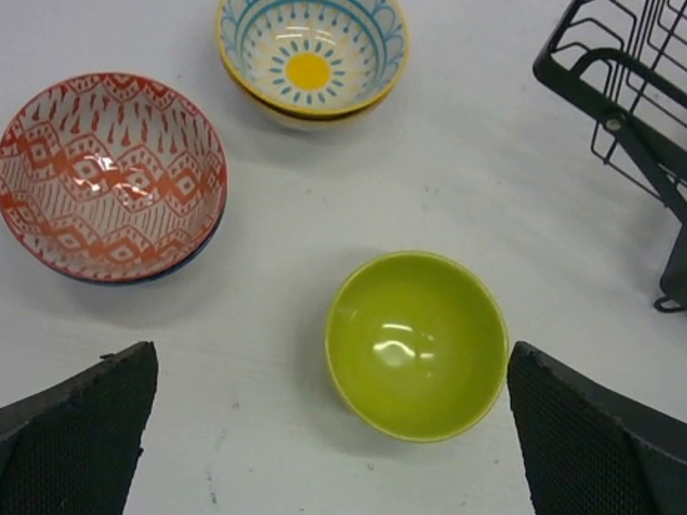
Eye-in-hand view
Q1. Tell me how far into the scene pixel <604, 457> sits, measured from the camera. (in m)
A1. About 0.090 meters.

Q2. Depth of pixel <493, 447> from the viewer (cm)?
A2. Looks like 37.6 centimeters.

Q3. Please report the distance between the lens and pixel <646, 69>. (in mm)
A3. I'd estimate 300 millimeters.

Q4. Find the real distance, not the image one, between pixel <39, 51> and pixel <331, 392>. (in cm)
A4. Around 30.7 centimeters, point to point.

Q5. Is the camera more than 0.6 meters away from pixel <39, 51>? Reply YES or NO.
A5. NO

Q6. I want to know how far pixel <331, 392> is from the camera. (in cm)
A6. Maybe 36.9 centimeters.

